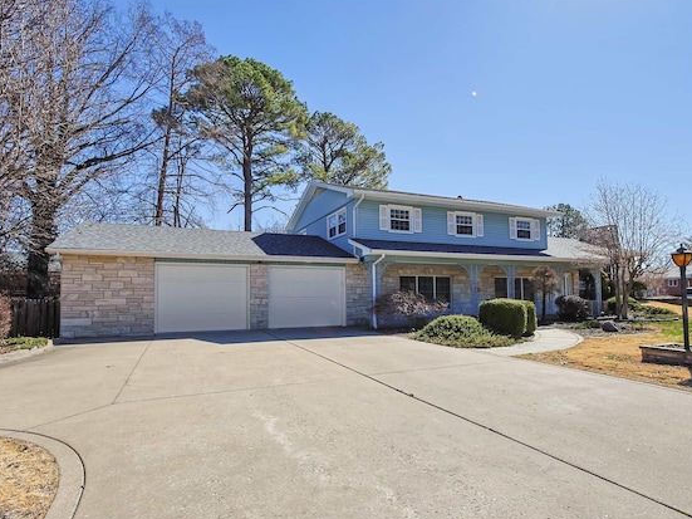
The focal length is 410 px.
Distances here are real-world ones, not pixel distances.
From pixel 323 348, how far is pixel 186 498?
699 centimetres

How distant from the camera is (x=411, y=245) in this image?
16030 mm

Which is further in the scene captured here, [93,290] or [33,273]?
[33,273]

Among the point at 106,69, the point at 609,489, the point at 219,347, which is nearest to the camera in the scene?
the point at 609,489

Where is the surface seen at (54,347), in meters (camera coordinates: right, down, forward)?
(-7.20, 2.19, 10.63)

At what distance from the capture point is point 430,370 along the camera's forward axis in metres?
7.24

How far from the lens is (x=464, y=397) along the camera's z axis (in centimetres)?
539

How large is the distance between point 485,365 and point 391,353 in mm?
2148

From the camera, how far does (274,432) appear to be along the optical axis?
4.15 m

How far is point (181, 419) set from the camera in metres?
4.66

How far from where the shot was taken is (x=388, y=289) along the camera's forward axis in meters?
15.9

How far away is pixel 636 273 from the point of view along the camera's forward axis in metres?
16.1

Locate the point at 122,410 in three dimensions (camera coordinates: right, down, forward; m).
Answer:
(-2.65, 1.80, 5.06)

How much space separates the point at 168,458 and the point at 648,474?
12.7ft

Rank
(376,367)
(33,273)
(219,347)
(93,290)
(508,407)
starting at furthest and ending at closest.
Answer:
(33,273) > (93,290) > (219,347) > (376,367) > (508,407)

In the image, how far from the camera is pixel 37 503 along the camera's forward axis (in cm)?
287

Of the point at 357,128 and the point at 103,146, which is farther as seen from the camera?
the point at 357,128

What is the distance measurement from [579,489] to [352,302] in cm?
1278

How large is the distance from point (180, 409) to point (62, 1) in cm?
447

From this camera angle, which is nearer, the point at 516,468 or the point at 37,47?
the point at 516,468

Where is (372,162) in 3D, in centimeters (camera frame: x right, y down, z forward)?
(178, -631, 2693)

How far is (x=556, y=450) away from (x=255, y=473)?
2594mm

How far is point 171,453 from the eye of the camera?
3.71 m
